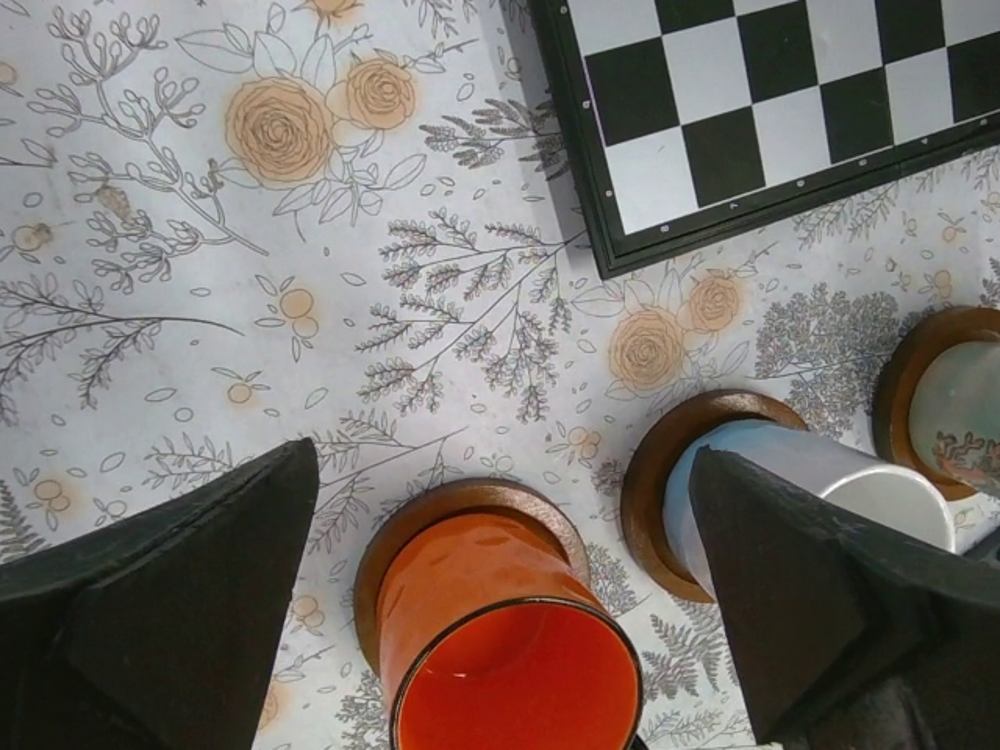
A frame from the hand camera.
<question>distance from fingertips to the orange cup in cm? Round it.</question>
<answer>19 cm</answer>
